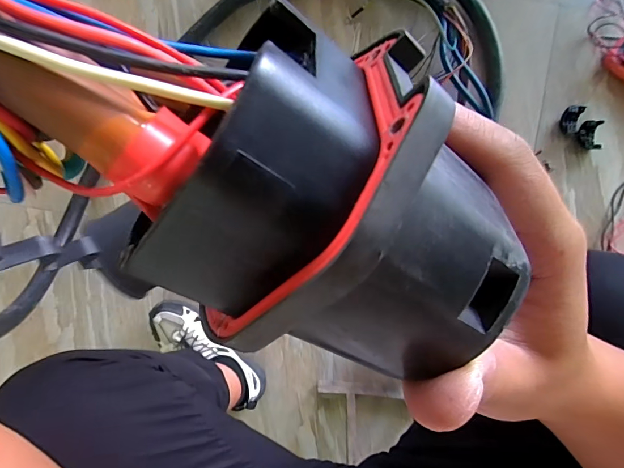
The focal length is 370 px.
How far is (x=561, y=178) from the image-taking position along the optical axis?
81.3 centimetres

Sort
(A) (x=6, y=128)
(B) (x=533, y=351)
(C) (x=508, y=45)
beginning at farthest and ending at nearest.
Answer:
(C) (x=508, y=45), (B) (x=533, y=351), (A) (x=6, y=128)

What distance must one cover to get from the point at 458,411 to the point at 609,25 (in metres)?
1.07

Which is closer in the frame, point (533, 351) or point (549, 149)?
point (533, 351)

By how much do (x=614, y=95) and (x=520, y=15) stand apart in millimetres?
266

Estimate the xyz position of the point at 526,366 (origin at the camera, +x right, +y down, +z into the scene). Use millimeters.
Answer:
(69, 43, 121)

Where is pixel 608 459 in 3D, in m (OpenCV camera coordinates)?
(0.163, 0.124, 0.206)

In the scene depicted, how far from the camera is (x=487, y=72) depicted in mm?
803

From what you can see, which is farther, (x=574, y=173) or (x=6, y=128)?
(x=574, y=173)

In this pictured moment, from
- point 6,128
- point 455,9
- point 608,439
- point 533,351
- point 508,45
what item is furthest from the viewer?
point 508,45

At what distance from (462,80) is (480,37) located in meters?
0.11

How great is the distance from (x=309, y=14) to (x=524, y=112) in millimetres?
506

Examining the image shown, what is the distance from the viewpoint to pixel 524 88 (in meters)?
0.82

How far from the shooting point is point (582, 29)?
0.82 metres

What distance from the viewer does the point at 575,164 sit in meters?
0.81

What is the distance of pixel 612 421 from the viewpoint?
0.17m

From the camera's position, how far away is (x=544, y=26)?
823 millimetres

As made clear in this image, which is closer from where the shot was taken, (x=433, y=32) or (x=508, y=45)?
(x=433, y=32)

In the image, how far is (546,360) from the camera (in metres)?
0.12

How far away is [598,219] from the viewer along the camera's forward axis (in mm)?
804

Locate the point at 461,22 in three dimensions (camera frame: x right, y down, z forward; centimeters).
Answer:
(30.1, -42.6, 75.4)

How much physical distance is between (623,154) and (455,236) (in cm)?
101.2

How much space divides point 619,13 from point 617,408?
3.271ft
